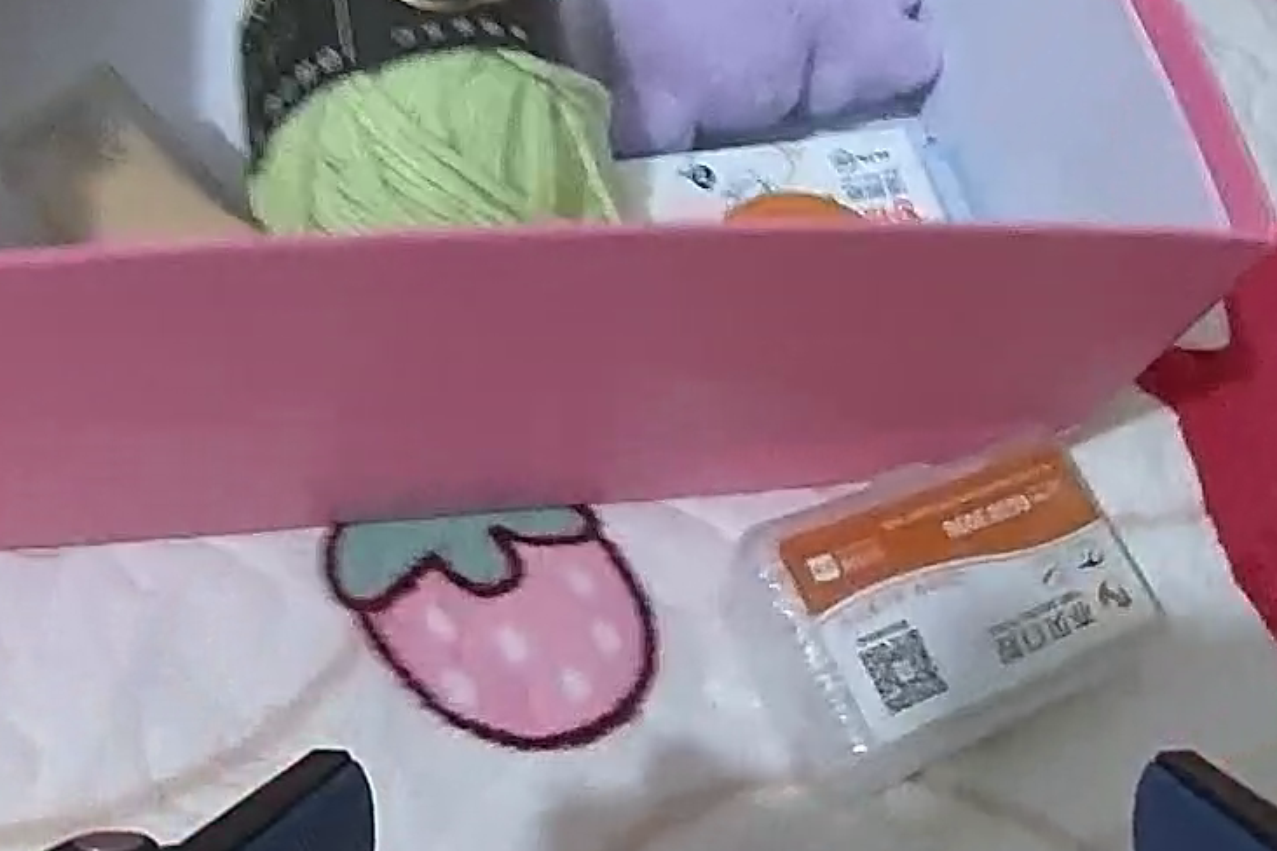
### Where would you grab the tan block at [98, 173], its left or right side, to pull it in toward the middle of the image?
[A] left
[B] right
B

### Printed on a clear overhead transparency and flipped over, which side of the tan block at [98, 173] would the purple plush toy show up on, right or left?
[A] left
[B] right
A

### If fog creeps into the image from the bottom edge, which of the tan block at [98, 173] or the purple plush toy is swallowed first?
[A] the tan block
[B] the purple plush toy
A

